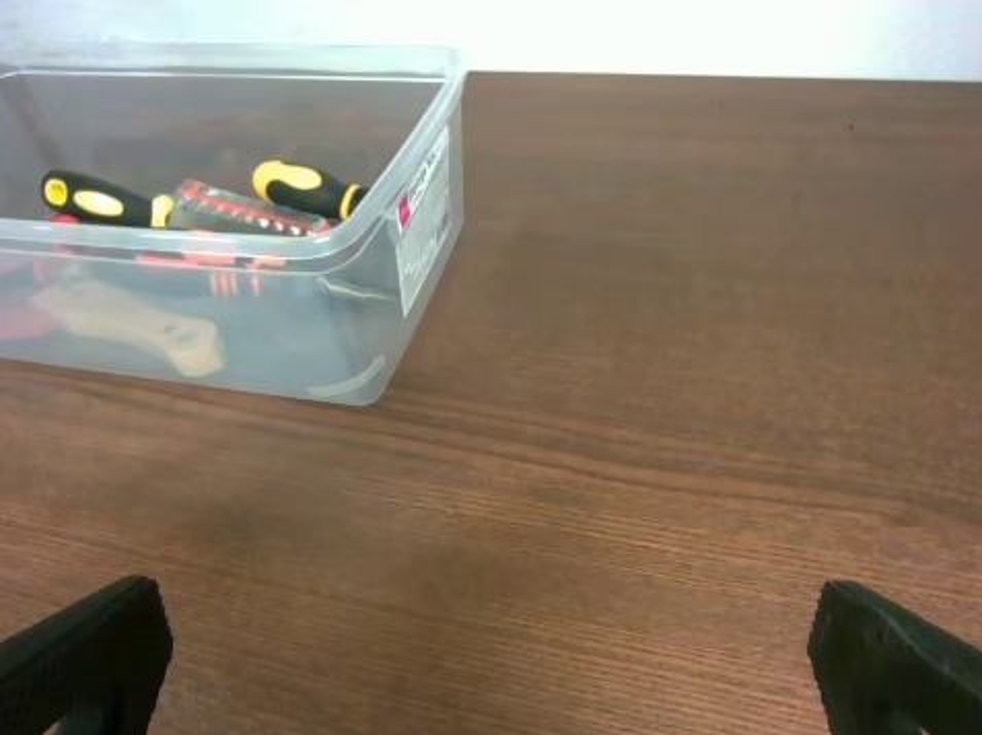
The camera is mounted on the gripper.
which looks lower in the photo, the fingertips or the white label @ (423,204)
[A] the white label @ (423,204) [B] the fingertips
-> [B] the fingertips
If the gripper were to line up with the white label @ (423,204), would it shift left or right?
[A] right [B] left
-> [B] left
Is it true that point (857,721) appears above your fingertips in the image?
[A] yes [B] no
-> [B] no
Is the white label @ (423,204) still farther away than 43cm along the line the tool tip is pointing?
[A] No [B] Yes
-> [A] No
